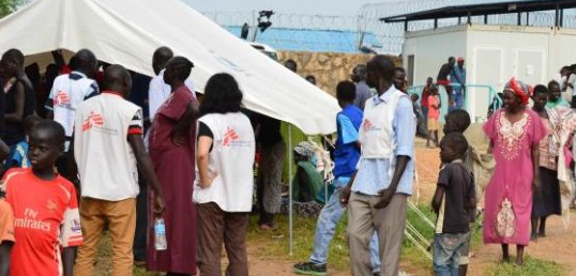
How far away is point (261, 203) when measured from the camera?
449 inches

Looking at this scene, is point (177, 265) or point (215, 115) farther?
point (177, 265)

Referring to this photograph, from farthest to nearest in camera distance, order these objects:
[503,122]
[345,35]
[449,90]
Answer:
1. [345,35]
2. [449,90]
3. [503,122]

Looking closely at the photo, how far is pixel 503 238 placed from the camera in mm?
9922

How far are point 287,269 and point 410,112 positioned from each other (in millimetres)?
2749

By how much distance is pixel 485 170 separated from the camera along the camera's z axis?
956cm

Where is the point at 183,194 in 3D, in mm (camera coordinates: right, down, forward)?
(-795, 428, 8234)

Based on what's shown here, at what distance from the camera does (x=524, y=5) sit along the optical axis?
28872 millimetres

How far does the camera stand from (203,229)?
6979mm

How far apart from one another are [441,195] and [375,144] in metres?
0.76

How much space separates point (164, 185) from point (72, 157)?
1.04 meters

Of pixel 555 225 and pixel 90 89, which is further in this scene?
pixel 555 225

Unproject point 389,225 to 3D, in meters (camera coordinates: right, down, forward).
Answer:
(0.67, 0.58, 7.23)

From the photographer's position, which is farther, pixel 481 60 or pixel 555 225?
pixel 481 60

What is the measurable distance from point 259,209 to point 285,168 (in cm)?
55

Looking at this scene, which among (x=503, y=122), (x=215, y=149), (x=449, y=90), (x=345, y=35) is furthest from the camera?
(x=345, y=35)

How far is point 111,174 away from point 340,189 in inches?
95.1

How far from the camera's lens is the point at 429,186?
18.2 metres

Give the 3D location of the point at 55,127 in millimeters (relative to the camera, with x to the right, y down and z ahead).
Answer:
(-1119, -49, 5177)

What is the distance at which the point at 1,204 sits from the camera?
475cm

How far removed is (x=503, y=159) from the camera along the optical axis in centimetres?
994

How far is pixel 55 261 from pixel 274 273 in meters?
4.34

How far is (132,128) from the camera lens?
22.4 feet
